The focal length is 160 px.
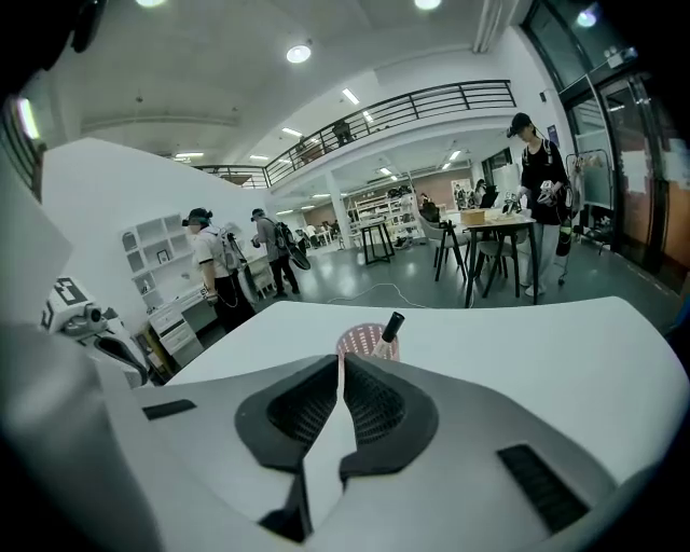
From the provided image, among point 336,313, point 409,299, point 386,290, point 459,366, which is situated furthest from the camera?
point 386,290

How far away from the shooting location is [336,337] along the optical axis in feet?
1.280

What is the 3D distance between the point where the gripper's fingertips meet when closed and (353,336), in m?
0.141

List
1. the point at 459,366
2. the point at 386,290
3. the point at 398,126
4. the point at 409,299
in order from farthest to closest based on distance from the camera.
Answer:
the point at 398,126 > the point at 386,290 > the point at 409,299 > the point at 459,366

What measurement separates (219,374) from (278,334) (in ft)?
0.669

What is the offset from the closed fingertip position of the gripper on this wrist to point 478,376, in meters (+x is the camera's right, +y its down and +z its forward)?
(0.223, 0.112, 0.082)

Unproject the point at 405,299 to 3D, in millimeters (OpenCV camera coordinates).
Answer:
(703, 288, 1722)

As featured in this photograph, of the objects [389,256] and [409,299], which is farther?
[389,256]

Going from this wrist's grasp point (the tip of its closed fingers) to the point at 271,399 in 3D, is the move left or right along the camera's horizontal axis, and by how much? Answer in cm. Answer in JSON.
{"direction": "left", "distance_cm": 2.2}

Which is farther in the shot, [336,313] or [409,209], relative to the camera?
[409,209]

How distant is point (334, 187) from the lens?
13.806 feet

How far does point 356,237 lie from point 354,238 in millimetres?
77

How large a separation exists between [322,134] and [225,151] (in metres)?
3.422

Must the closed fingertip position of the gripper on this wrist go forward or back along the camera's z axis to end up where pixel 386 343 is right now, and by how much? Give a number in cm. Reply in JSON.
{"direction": "forward", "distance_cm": 9.4}

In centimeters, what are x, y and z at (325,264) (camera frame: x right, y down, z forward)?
(-42.0, -20.7, 395.0)

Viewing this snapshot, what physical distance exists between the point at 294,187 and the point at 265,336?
16.830ft

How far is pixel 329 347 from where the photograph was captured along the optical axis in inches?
14.32

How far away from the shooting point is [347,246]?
4755 millimetres

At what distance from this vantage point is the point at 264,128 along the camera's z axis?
12.592ft

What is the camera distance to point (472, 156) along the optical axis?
3525 mm

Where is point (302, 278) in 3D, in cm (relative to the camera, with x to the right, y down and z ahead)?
(-84.8, 11.8, 340.8)

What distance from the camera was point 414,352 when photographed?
28.4 cm

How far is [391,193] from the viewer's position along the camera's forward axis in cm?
393.4

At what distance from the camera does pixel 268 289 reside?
3225 millimetres

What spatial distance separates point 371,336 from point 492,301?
64.24 inches

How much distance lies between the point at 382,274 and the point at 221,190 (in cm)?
335.7

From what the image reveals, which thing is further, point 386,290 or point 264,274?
point 264,274
